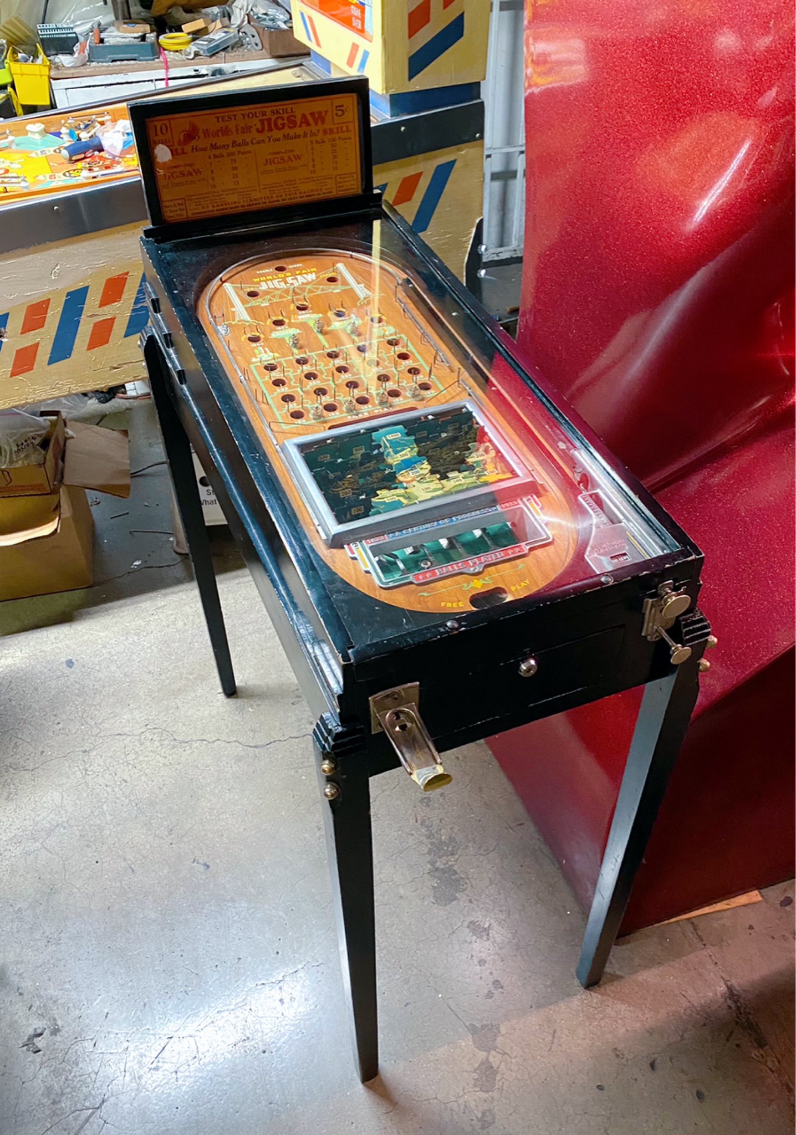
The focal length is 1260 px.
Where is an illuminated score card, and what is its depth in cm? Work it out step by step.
Pixel: (255, 157)
Endpoints: (153, 170), (358, 141)
Apparent span = sqrt((358 - 153)**2 + (170 - 141)**2) = 207 px
Physical span ~ 33.2 cm
Depth = focal length * physical span / apparent span = 1260 * 33.2 / 207 = 202.1 cm
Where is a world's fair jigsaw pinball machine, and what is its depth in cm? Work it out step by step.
Pixel: (396, 481)
Endpoints: (199, 100), (615, 931)
Apparent span = sqrt((615 - 199)**2 + (931 - 100)**2) = 929 px
Physical span ~ 124.6 cm
Depth = focal length * physical span / apparent span = 1260 * 124.6 / 929 = 169.0 cm
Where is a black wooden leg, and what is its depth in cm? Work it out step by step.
Pixel: (189, 512)
Endpoints: (151, 335), (229, 696)
Apparent span = sqrt((229 - 151)**2 + (696 - 335)**2) = 369 px
Physical span ~ 70.6 cm
Depth = focal length * physical span / apparent span = 1260 * 70.6 / 369 = 241.1 cm
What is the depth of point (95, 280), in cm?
262.2
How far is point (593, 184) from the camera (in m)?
2.03
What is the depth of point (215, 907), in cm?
234.8
